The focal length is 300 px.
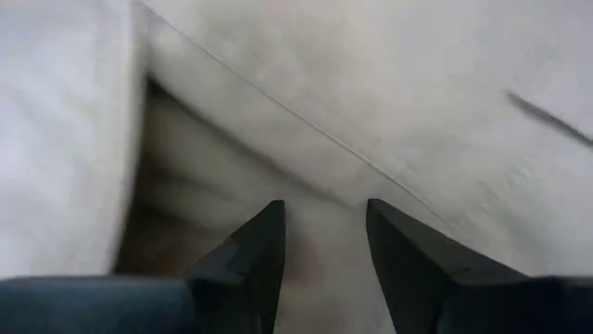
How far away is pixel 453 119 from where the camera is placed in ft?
0.375

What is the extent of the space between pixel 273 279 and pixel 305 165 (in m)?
0.045

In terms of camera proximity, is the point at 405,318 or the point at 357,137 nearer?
the point at 405,318

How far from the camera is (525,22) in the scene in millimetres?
116

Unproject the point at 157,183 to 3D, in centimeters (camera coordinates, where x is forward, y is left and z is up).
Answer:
(11.2, 5.1, -0.6)

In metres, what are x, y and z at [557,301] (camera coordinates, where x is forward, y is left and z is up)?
(0.036, -0.032, -0.016)

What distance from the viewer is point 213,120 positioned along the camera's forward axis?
11.0 centimetres

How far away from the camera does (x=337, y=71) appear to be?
11.5 centimetres

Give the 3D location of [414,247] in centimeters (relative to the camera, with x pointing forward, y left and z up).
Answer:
(7.0, -2.8, -1.9)

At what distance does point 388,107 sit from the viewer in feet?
0.376

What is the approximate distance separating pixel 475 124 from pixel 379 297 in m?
0.075

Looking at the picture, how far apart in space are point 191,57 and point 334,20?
0.185 feet

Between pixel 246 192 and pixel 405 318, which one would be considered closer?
pixel 405 318

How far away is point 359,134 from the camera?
113mm

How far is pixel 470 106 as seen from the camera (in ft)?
0.376

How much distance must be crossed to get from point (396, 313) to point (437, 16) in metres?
0.111

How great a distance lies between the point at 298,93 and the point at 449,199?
0.070 m

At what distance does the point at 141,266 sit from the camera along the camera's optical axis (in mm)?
109

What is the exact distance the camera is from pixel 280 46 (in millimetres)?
113
